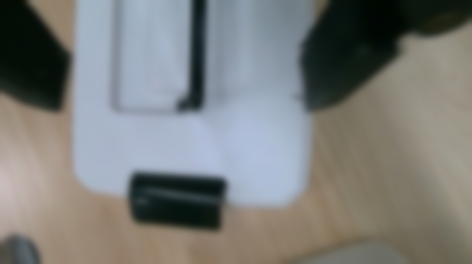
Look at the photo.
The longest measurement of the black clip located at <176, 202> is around six centimetres.
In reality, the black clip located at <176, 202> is three centimetres wide.
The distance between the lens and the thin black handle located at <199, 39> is eighteen centimetres.
